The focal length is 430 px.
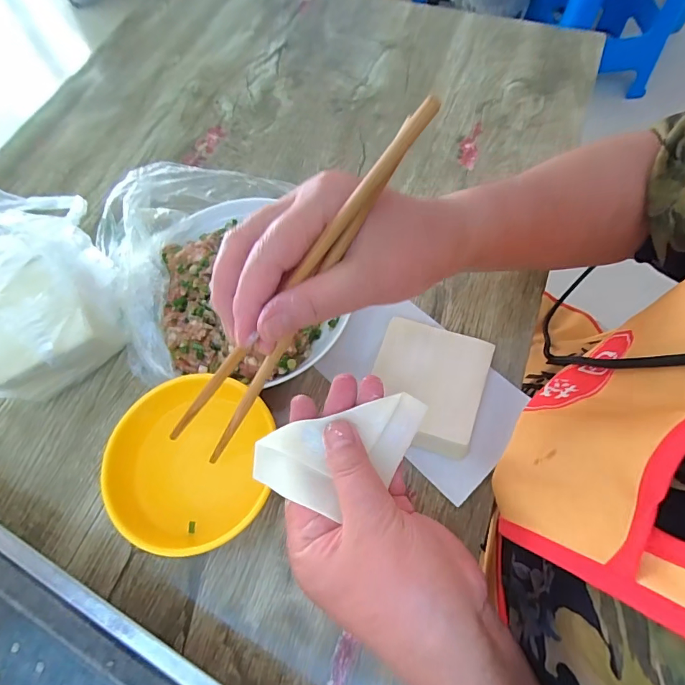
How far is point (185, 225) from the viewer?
14.93 inches

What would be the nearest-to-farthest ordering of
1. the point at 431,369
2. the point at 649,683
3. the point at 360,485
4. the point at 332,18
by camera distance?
the point at 649,683
the point at 360,485
the point at 431,369
the point at 332,18

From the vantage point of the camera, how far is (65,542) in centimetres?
30.6

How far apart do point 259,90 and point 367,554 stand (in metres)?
0.50

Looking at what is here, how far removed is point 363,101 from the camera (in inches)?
19.03

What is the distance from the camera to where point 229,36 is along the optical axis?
53.4cm

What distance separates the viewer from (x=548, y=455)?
217 mm

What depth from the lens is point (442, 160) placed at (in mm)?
445

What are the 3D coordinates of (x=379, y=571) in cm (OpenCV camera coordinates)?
(1.7, 10.3, 19.2)

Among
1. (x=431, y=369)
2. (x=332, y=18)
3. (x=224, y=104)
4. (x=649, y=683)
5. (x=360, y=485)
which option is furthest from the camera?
(x=332, y=18)

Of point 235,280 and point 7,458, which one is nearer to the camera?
point 235,280

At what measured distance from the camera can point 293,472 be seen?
22.9 cm

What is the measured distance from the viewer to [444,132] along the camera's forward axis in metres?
0.46

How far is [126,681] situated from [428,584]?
8.72 inches

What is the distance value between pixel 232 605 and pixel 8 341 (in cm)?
23.4

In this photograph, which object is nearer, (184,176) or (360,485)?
(360,485)

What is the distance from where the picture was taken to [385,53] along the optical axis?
1.690ft

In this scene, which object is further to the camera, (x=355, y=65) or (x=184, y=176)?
(x=355, y=65)

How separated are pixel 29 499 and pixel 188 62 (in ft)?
1.64

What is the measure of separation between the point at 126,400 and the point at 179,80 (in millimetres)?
393

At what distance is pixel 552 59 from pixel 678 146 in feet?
0.96

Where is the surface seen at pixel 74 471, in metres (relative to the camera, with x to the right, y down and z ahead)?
(-0.204, 0.098, 0.327)

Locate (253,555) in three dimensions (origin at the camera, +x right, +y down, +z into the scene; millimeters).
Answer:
(-62, 149, 302)
